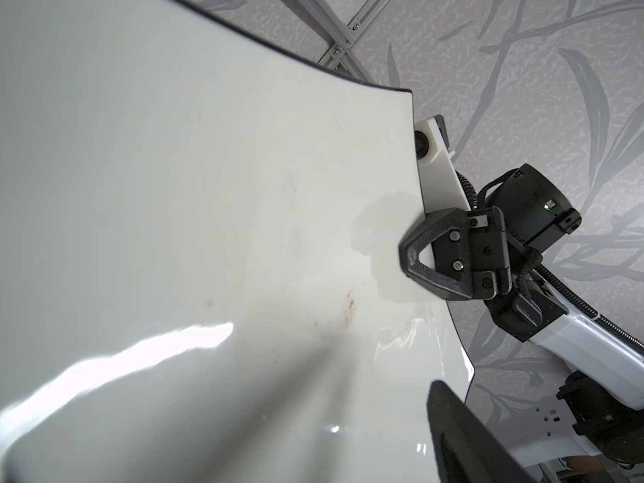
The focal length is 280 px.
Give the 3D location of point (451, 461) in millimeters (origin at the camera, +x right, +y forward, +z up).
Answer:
(36, 76, -57)

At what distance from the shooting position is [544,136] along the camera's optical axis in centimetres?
57.9

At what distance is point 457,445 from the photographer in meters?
0.07

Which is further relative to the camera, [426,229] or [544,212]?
[544,212]

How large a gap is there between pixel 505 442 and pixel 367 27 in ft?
2.66

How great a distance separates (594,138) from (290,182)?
0.78 metres

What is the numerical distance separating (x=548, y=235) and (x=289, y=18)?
526 millimetres

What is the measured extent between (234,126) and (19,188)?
0.118 ft

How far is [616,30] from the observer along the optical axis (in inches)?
19.62

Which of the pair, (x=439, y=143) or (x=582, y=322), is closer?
(x=439, y=143)

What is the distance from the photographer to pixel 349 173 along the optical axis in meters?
0.10

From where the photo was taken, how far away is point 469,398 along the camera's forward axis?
0.80 m

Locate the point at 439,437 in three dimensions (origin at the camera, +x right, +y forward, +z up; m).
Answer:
(0.035, 0.079, -0.053)

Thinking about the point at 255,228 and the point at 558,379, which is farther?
the point at 558,379

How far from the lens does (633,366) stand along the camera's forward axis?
29.2 centimetres

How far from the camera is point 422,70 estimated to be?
2.055ft

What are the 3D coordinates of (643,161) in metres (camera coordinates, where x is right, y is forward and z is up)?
(0.662, 0.530, 0.154)

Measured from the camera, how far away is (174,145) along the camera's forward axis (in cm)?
5.4

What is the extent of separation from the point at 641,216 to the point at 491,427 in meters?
0.64

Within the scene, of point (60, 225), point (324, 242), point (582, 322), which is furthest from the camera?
point (582, 322)

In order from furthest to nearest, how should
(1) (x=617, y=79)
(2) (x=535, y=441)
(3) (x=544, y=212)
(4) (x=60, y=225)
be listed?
(1) (x=617, y=79) → (2) (x=535, y=441) → (3) (x=544, y=212) → (4) (x=60, y=225)

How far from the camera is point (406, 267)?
15.6 cm

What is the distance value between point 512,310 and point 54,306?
33.3 centimetres
